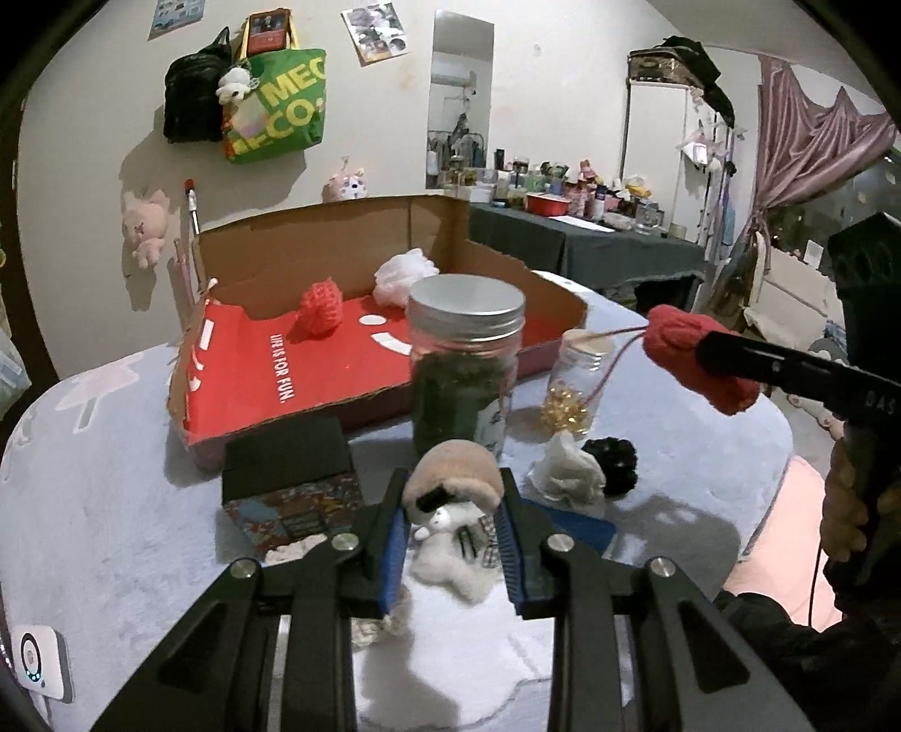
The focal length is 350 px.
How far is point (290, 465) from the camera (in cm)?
14.7
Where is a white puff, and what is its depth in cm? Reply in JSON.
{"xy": [402, 275], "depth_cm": 39.6}
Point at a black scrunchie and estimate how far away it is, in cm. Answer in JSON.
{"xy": [611, 464], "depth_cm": 20.7}
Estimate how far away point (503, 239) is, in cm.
107.8
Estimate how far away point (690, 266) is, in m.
1.34
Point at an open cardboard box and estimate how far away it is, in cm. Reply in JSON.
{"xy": [316, 365], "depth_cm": 31.9}
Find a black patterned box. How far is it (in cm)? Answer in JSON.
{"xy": [290, 483], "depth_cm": 13.9}
